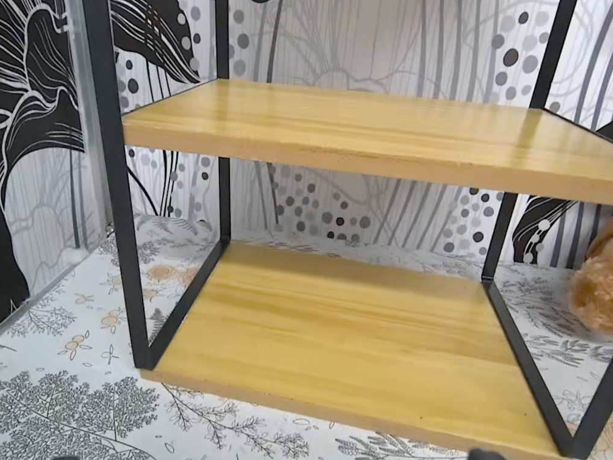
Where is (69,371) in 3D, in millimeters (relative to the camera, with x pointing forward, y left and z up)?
(296, 183, -102)

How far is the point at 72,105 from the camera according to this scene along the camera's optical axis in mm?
509

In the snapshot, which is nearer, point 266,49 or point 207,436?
point 207,436

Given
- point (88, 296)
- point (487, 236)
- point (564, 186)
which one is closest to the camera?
point (564, 186)

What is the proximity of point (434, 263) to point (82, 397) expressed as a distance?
16.03 inches

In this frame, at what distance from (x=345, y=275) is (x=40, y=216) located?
36.4 cm

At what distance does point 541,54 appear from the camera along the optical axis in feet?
1.56

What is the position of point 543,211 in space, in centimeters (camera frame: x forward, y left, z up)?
(53.3, -28.6, 2.0)

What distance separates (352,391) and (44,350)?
0.24 meters

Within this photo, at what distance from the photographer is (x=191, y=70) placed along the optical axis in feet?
1.73

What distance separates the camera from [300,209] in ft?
1.85

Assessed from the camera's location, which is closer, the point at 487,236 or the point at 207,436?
the point at 207,436

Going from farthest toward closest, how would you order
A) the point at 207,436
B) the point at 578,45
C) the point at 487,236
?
the point at 487,236
the point at 578,45
the point at 207,436

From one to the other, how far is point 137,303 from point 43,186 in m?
0.29

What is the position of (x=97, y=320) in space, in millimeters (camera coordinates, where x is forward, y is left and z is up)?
(348, 187, -76)

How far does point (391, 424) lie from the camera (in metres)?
0.29

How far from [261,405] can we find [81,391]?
0.435 feet

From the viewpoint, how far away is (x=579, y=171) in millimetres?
219

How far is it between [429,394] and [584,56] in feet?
1.28

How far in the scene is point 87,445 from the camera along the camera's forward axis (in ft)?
0.81

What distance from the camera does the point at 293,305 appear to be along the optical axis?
15.17 inches

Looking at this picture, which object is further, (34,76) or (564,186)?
(34,76)

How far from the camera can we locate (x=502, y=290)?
479 millimetres
